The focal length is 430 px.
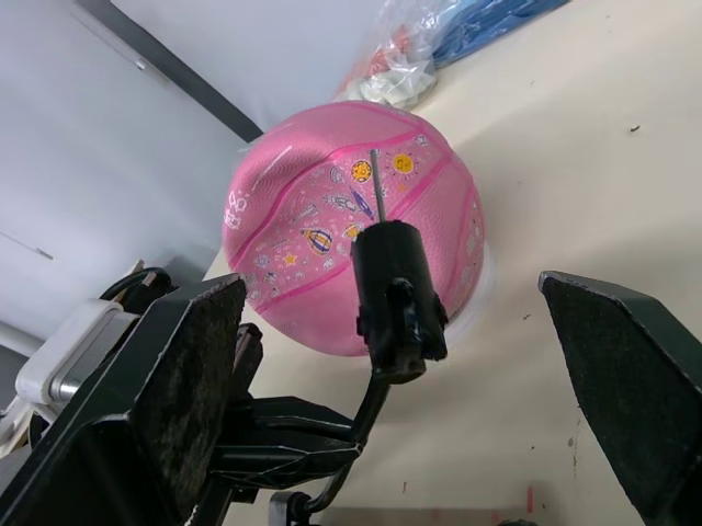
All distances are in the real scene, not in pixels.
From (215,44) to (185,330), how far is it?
106.1 centimetres

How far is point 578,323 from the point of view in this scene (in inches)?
3.46

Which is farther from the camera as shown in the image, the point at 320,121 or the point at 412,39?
the point at 412,39

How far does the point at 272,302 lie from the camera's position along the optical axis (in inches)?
11.53

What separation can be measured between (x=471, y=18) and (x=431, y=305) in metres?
0.537

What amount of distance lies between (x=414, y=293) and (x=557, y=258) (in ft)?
0.643

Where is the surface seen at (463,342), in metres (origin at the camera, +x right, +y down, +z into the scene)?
(0.071, 0.052, 0.274)

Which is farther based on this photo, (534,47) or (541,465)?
(534,47)

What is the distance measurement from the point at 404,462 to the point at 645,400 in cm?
20.8

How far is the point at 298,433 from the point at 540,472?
0.363 feet

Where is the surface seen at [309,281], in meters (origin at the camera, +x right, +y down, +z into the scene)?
(-0.027, 0.013, 0.284)

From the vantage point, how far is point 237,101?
1.074m

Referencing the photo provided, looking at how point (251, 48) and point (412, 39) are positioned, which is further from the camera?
point (251, 48)

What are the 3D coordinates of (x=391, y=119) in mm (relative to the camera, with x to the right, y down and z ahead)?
(22, -79, 241)

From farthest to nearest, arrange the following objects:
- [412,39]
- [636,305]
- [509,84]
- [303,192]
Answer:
[412,39]
[509,84]
[303,192]
[636,305]

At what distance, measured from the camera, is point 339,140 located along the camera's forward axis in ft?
0.757

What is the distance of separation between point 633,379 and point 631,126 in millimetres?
271

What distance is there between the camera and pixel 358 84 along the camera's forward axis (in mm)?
621

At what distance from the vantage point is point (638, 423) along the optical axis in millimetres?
69

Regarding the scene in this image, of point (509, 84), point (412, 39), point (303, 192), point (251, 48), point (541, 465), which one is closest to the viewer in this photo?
point (541, 465)

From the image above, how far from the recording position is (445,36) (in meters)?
0.554

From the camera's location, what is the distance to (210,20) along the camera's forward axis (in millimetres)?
920

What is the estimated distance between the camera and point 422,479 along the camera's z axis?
0.772ft
